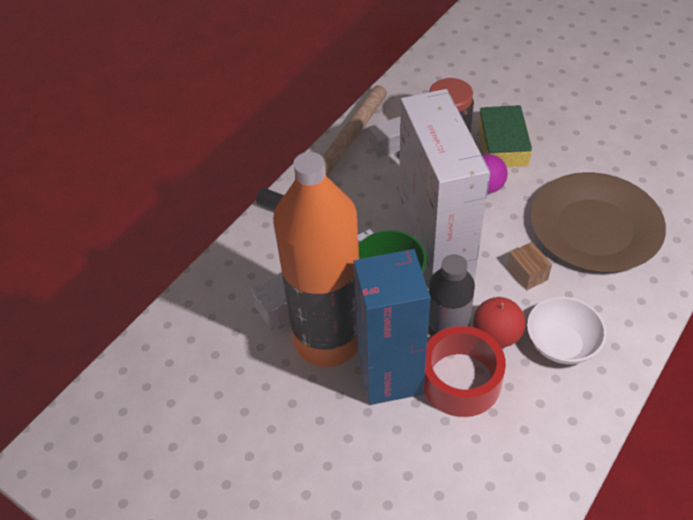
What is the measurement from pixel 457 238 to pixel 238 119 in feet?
4.849

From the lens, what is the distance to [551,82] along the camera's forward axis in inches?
51.58

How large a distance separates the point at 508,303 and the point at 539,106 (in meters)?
0.438

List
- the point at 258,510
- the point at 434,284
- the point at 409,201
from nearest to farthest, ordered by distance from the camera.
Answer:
the point at 258,510, the point at 434,284, the point at 409,201

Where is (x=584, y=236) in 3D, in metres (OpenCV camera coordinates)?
(0.328, -0.033, 1.101)

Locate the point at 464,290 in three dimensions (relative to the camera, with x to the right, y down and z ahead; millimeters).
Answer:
(138, 35, 936)

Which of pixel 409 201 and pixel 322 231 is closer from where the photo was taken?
pixel 322 231

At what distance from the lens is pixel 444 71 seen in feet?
4.395

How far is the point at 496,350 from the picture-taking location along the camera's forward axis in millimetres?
942

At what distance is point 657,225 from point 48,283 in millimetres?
1474

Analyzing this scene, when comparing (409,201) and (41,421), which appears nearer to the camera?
(41,421)

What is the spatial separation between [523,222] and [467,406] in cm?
32.1

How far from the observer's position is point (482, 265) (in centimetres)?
108.2

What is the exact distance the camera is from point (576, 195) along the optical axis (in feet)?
3.753

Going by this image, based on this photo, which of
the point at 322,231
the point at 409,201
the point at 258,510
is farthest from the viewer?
the point at 409,201

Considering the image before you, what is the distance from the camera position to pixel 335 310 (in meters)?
0.902

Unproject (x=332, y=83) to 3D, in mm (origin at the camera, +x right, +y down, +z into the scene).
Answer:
(-43, -535, 2423)

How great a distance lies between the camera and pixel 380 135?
3.919 feet

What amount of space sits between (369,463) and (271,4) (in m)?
2.105

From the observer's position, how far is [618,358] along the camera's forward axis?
98.4 centimetres

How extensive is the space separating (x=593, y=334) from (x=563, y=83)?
499mm

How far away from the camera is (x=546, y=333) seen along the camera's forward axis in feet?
3.301
